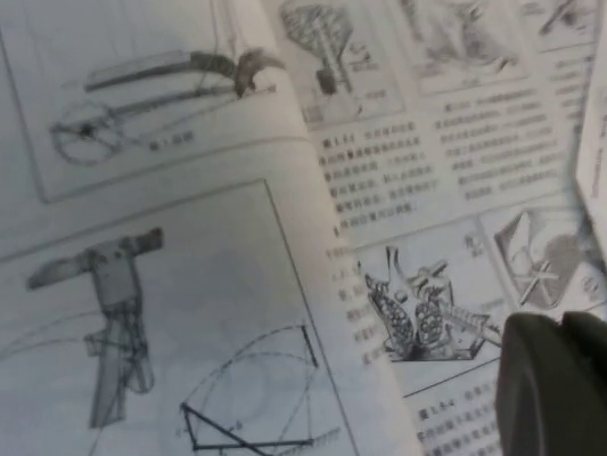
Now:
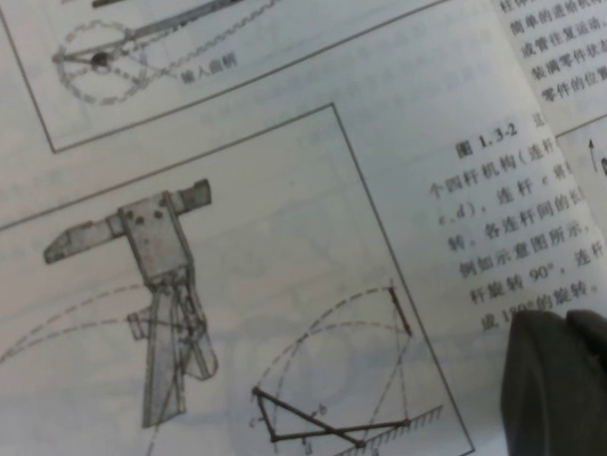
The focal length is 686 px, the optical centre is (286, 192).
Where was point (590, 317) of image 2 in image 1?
on the gripper
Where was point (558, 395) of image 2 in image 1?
on the gripper
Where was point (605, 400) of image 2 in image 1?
on the gripper
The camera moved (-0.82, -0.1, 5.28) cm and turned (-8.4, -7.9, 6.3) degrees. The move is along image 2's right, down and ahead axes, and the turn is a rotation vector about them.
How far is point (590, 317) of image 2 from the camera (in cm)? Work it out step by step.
Match in image 1: it moves with the camera, so can't triangulate
Estimated depth ≈ 11.1 cm
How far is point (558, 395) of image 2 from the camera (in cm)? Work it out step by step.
Match in image 1: it moves with the camera, so can't triangulate
Estimated depth ≈ 8.5 cm
